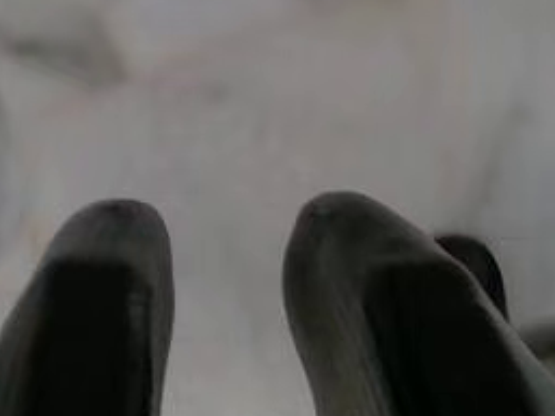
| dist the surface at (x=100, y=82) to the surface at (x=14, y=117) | 75 mm |
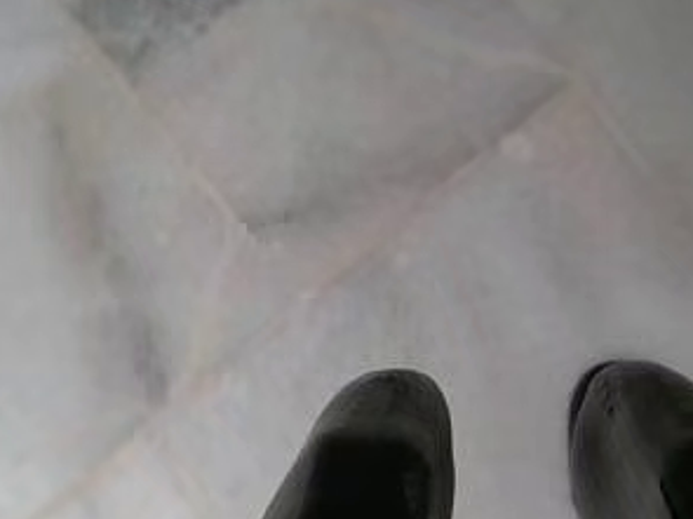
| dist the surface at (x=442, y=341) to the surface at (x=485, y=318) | 34 mm |
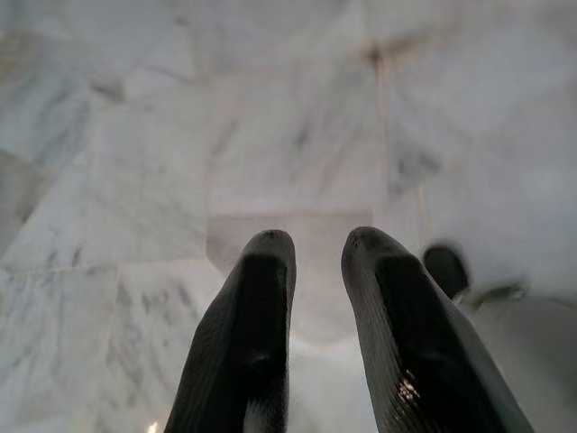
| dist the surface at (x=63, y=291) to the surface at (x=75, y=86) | 510 mm |
